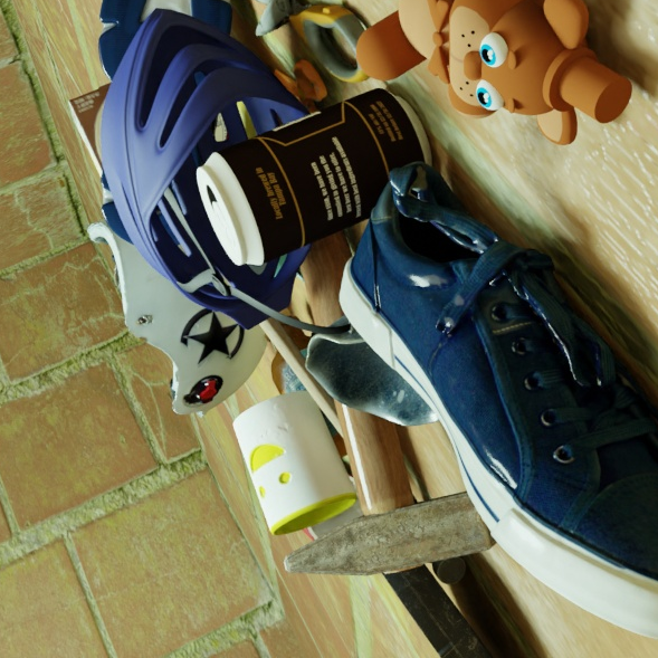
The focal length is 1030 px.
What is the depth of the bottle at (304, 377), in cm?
101.4
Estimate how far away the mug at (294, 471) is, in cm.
92.4
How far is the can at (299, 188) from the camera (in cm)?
61.3
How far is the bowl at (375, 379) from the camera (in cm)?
72.4
